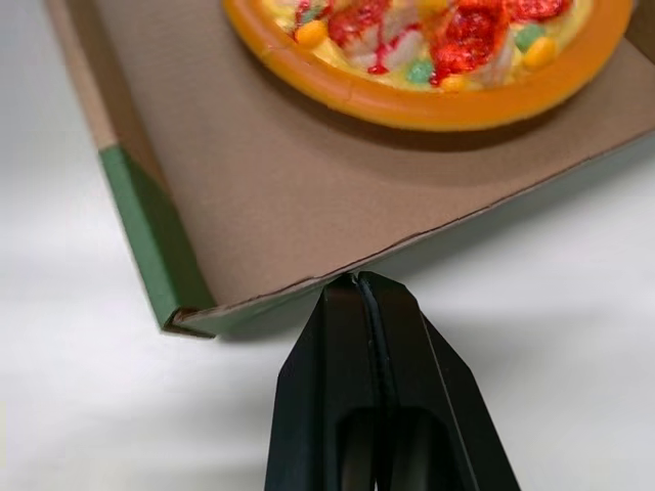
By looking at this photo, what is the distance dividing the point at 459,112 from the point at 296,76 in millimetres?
59

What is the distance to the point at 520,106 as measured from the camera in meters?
0.138

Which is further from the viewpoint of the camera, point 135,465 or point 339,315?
point 135,465

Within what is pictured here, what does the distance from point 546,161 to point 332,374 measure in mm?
138

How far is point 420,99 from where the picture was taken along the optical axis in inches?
5.42

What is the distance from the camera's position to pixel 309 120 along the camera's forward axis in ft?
0.507

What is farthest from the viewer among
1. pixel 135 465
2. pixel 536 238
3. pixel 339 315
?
pixel 536 238

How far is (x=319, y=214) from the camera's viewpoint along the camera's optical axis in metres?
0.145

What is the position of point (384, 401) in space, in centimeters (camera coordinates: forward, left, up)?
(6.1, -0.8, -2.3)

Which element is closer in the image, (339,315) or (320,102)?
(339,315)

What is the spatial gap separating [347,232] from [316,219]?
0.012 m

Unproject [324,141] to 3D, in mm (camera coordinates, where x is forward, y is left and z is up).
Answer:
(152, 1, 40)

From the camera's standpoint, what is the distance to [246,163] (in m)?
0.148

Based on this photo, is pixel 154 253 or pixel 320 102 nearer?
pixel 154 253

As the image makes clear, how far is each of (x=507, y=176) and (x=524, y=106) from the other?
0.025m

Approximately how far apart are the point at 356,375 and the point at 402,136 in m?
0.114

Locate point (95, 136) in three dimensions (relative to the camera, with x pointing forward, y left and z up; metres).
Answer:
(0.105, 0.061, 0.029)

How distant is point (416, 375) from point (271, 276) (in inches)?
3.22

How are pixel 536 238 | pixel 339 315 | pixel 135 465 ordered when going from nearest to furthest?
pixel 339 315 → pixel 135 465 → pixel 536 238

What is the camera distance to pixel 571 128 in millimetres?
164

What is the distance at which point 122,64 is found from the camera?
0.157 m

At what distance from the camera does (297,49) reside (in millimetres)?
145

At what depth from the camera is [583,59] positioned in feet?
0.476
